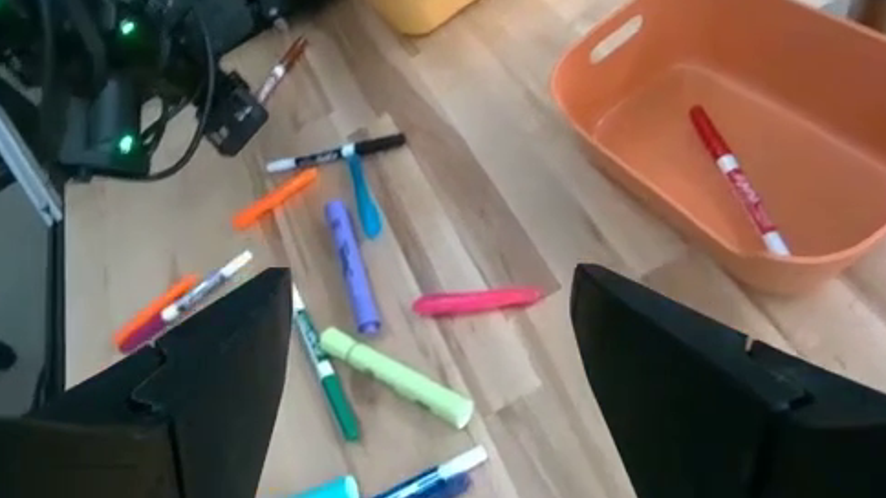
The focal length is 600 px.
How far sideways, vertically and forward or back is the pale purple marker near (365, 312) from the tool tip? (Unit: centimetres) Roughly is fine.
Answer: It's 2 centimeters left, 18 centimeters down and 27 centimeters forward.
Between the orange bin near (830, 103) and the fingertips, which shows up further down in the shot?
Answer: In the shot, the fingertips appear further down.
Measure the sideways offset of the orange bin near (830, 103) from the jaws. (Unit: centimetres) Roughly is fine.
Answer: Approximately 27 centimeters right.
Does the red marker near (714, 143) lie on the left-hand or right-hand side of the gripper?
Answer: It's right for the red marker near (714, 143).
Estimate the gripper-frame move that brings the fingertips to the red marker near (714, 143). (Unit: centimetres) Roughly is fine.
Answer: In the tool frame, the offset from the fingertips to the red marker near (714, 143) is 21 centimeters right, 6 centimeters down and 29 centimeters forward.
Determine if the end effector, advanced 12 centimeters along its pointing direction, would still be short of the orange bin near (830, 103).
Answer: Yes
